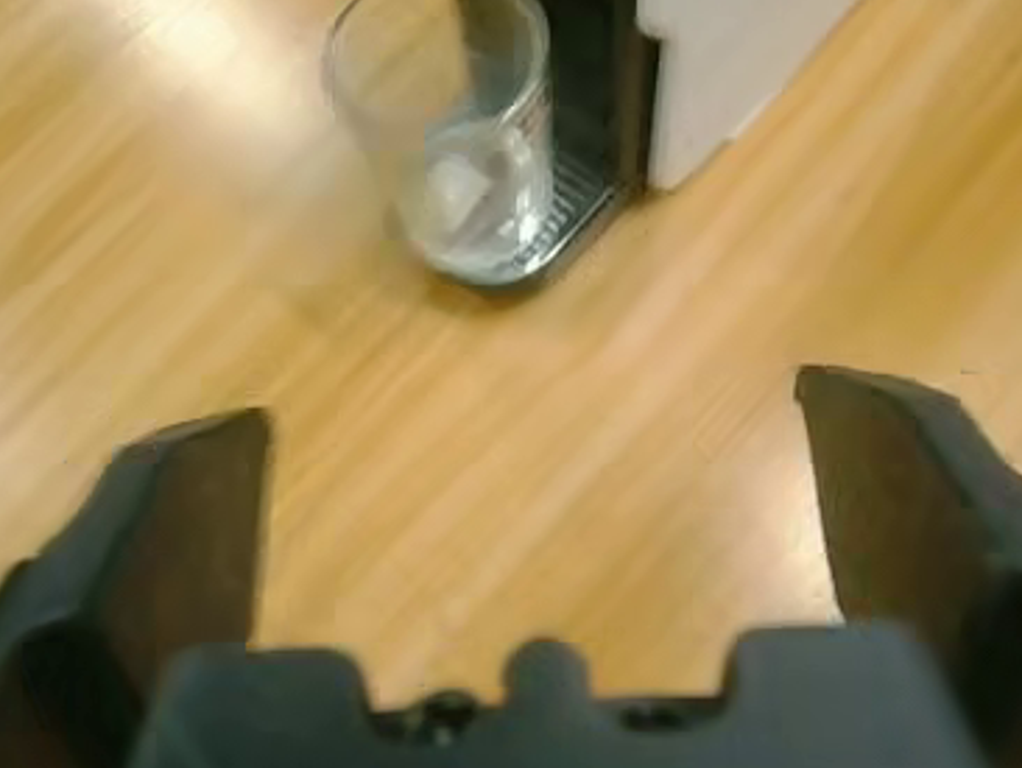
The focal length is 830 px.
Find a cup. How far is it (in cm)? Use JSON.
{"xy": [437, 62], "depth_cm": 31.5}
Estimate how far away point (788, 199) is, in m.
0.368
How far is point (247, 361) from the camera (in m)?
0.360
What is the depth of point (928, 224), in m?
0.360
